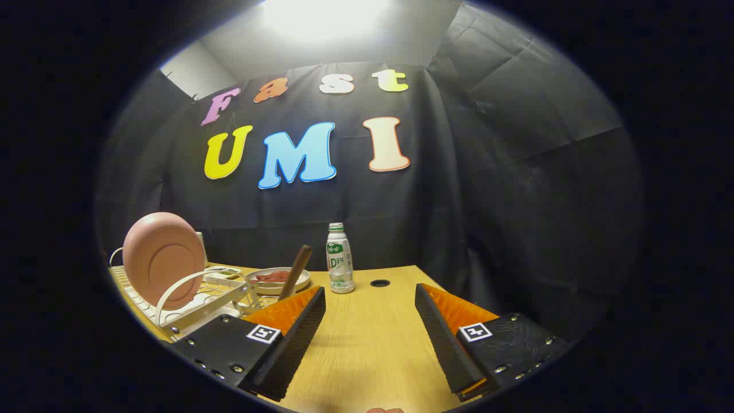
Camera distance of the surface at 347,180, in inches?
Answer:
28.1
I'd like the distance from the camera to the surface at 266,150. Measure in inches.
Answer:
28.1
For this image, determine the depth of the surface at 231,162. Measure in inches.
Answer:
27.0
Looking at this photo, what's the depth of the surface at 467,225, in inches?
Answer:
27.3
Distance of the surface at 258,135 from the lens, in inches?
Answer:
28.4
the camera and the surface at 470,147 less than 60 inches apart? Answer yes or no.
Answer:
yes
